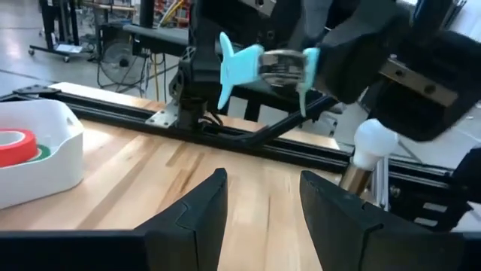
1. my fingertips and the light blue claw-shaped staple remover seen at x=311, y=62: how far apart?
Something like 3 in.
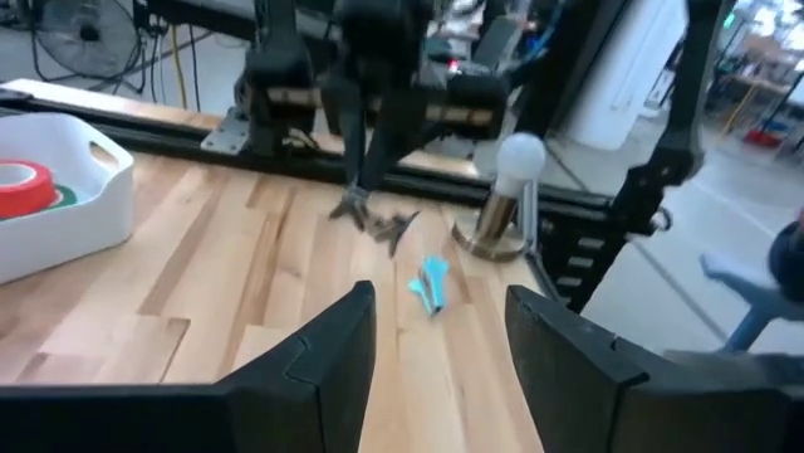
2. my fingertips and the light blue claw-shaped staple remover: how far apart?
Something like 13 in.
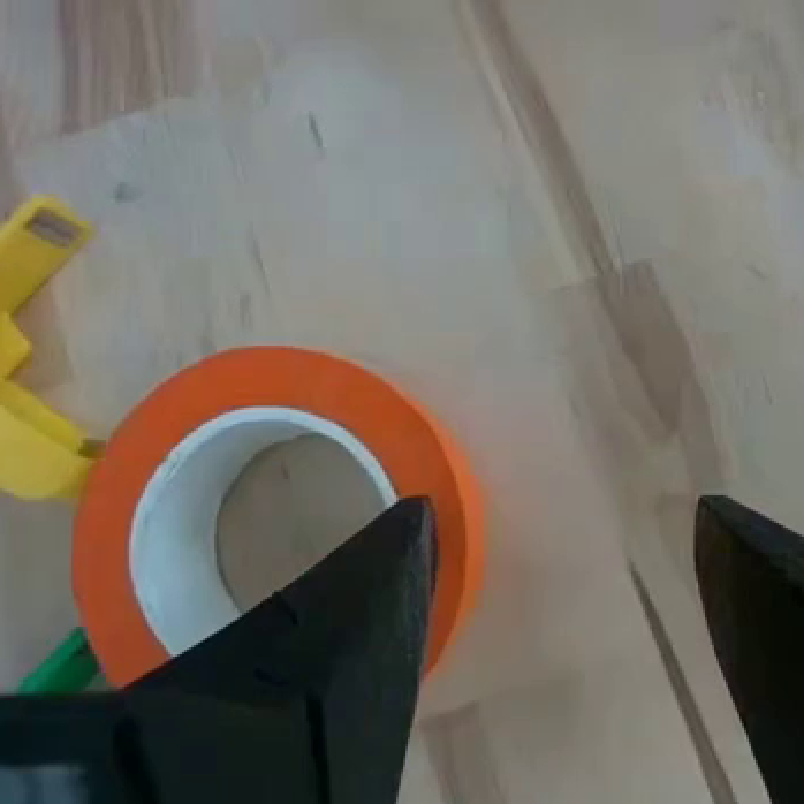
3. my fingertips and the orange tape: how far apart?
Something like 2 in.
